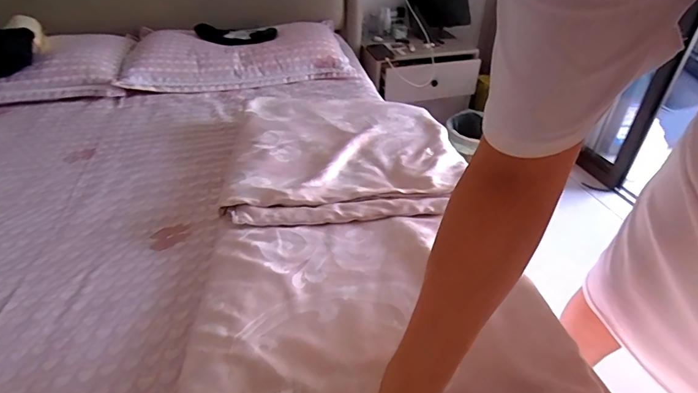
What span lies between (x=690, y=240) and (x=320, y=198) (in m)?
0.501

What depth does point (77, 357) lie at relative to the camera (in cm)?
48.9

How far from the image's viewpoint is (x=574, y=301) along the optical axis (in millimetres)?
689

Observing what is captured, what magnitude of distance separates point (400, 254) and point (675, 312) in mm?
343

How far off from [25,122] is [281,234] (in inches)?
26.41

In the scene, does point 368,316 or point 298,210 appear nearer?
point 368,316

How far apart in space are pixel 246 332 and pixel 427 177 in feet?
1.378

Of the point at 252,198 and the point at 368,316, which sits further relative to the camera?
the point at 252,198

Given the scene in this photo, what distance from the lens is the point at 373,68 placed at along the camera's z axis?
1.358 metres

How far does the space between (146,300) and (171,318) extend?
0.178 feet

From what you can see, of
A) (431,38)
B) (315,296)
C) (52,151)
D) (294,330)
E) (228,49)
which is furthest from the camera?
(431,38)

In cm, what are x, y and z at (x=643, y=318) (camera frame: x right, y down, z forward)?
(37.5, 15.6, 49.0)

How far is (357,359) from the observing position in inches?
17.62

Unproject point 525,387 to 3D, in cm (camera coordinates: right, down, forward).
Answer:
(18.4, 20.0, 40.6)

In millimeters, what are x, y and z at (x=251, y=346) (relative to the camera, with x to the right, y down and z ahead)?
(-111, 172, 452)

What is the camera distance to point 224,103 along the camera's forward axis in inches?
40.57

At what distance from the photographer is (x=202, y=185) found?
30.86 inches

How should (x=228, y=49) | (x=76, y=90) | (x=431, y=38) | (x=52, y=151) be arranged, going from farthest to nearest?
(x=431, y=38)
(x=228, y=49)
(x=76, y=90)
(x=52, y=151)

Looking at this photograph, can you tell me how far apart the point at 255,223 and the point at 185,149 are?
0.330 m

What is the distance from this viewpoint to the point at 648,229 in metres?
0.481

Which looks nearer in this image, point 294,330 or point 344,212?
point 294,330

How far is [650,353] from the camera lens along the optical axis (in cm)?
48.8

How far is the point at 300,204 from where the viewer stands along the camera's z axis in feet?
2.185
